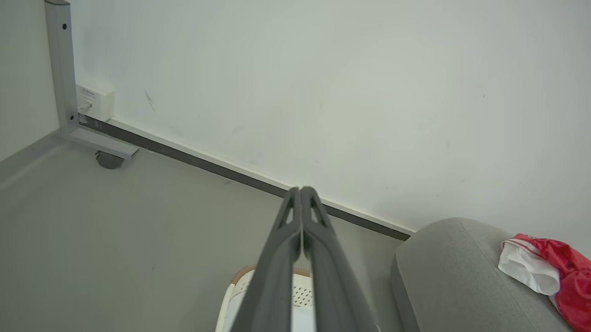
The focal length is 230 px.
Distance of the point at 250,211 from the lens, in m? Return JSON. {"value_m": 0.739}
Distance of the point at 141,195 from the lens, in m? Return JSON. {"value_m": 0.611}
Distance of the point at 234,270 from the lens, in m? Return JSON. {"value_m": 0.569}
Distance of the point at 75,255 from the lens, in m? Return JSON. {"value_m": 0.441}
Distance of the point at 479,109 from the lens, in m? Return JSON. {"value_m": 0.640}
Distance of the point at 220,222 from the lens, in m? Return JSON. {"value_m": 0.657}
